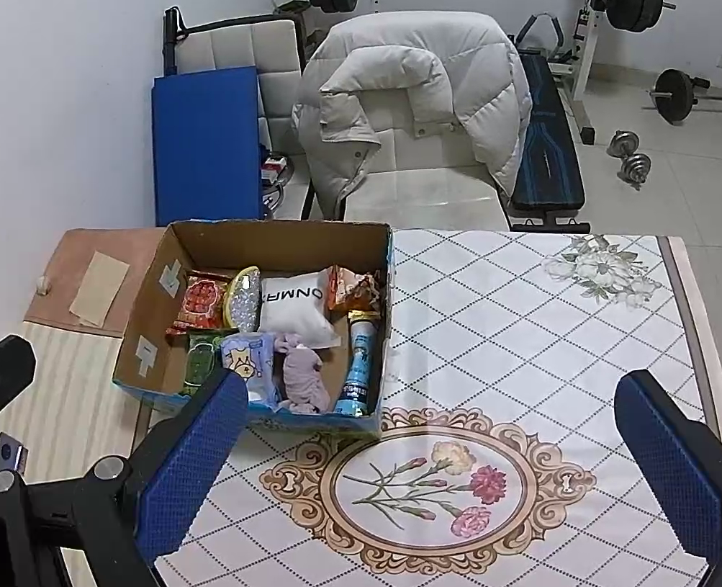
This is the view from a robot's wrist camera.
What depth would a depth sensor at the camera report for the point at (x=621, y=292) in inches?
24.2 inches
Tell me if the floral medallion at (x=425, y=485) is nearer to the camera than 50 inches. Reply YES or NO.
YES
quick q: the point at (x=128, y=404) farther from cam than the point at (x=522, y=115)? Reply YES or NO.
NO
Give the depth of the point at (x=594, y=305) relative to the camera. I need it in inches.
24.1 inches
